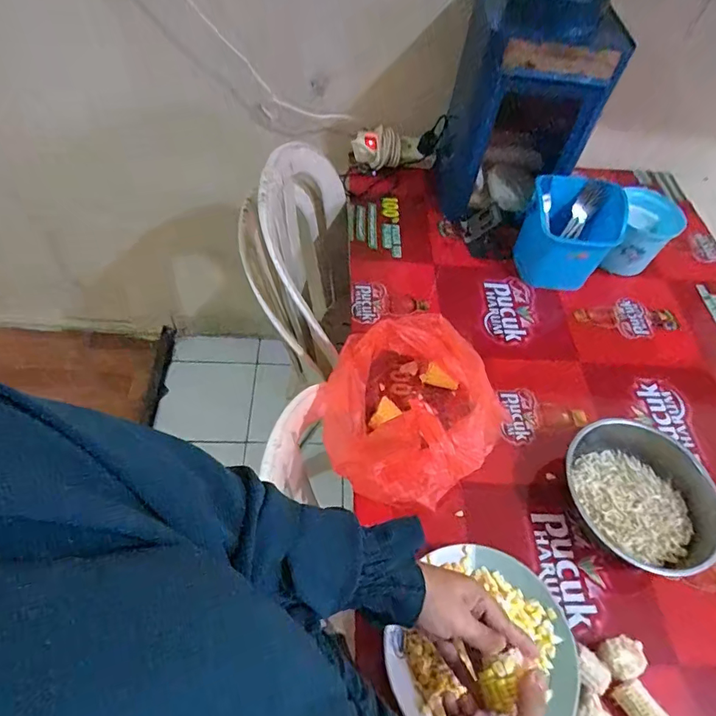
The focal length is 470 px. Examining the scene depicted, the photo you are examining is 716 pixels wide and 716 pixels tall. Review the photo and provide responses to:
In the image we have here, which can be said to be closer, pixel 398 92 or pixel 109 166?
pixel 398 92

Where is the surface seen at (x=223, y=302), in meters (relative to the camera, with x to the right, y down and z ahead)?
(-0.439, -0.182, 1.536)

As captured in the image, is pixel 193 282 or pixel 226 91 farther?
pixel 193 282

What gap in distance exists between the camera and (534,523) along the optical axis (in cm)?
63.4

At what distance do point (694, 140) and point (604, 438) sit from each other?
111.2 cm

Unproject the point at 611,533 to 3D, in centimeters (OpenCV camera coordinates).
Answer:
(33.1, 22.9, 61.4)

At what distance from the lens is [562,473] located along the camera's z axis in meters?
0.669

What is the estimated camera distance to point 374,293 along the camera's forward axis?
0.845 metres

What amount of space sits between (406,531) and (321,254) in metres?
0.782

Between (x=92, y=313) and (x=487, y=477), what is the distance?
4.629 feet

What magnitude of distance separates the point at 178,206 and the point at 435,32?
0.855m

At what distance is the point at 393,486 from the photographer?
508 millimetres

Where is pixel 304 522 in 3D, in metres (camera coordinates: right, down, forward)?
(-0.045, 0.139, 0.399)

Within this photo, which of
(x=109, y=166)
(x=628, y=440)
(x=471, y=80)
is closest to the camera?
(x=628, y=440)

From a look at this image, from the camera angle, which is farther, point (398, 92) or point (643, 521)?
point (398, 92)

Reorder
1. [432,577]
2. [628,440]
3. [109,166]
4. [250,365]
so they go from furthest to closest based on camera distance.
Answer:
[250,365]
[109,166]
[628,440]
[432,577]

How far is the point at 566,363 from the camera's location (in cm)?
80.8

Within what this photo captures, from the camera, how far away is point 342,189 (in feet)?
3.348

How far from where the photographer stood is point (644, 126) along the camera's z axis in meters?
1.285

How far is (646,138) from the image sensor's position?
130.9 cm

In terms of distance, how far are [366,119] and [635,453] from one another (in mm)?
884

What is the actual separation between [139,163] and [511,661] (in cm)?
134.8

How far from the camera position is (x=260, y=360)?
1.611m
